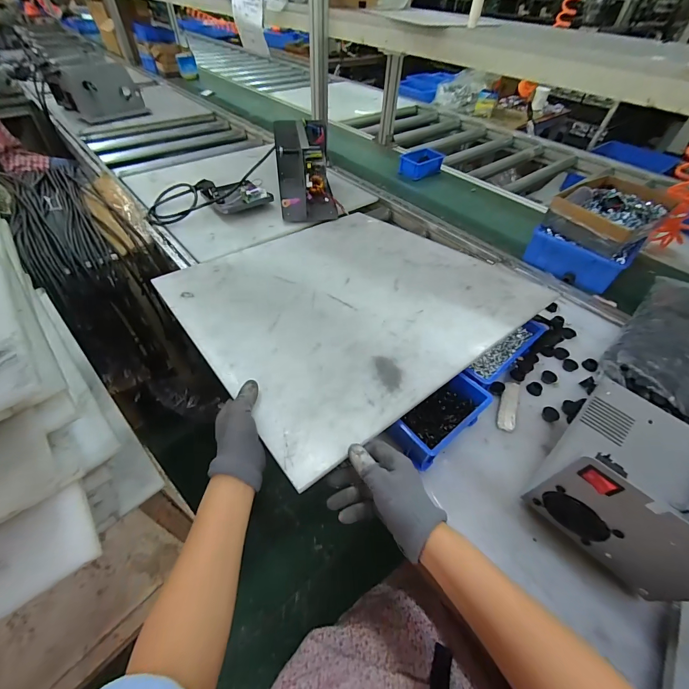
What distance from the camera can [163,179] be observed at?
1087 mm

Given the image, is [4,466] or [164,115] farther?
[164,115]

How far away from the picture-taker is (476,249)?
34.98 inches

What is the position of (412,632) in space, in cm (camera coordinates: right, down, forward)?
(9.2, 39.2, 44.8)

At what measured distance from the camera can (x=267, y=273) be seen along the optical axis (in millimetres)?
720

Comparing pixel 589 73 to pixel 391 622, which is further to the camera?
pixel 589 73

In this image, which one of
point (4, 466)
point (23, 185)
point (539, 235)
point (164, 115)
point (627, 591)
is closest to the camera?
point (4, 466)

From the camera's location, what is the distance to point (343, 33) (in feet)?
3.07

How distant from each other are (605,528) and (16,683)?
1232 mm

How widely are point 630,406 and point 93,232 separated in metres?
1.21

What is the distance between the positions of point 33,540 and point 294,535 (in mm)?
939

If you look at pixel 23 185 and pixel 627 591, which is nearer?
pixel 627 591

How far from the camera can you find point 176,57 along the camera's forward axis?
1901mm

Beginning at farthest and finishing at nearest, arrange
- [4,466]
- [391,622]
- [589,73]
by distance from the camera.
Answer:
[589,73]
[391,622]
[4,466]

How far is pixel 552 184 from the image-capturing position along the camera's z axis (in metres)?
2.02

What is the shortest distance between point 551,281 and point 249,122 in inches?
58.95

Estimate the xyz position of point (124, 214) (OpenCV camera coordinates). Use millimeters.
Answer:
(-614, -360, 918)

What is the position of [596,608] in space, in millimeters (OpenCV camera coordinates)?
(290, 305, 383)

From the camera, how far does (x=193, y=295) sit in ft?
2.17

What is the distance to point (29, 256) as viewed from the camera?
74.8 centimetres

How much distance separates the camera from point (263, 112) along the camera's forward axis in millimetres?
1658

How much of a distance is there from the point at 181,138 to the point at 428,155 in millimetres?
1111

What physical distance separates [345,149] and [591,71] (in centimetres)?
87.5
